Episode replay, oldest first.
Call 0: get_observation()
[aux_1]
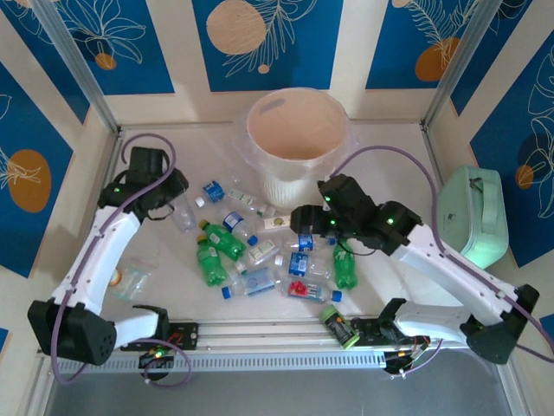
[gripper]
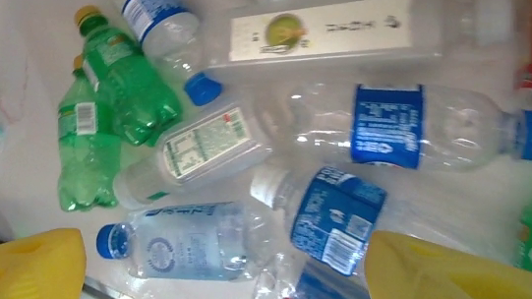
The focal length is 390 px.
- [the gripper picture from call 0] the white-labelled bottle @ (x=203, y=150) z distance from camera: 11.6 in.
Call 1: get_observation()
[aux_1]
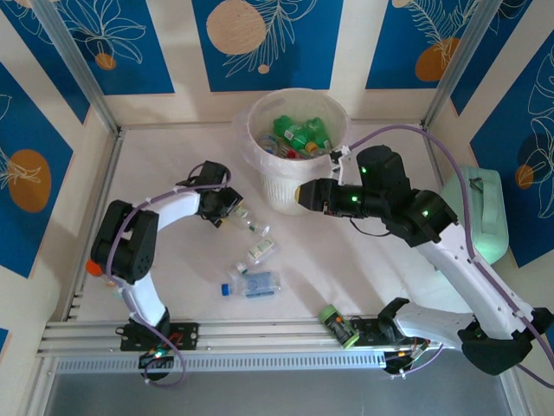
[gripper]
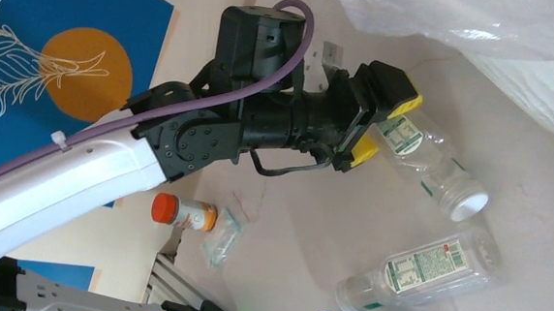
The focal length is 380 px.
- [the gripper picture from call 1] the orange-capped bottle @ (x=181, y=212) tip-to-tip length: 4.6 in.
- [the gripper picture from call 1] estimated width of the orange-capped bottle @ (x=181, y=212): 1.8 in.
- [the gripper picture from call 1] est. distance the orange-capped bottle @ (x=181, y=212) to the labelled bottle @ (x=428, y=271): 16.5 in.
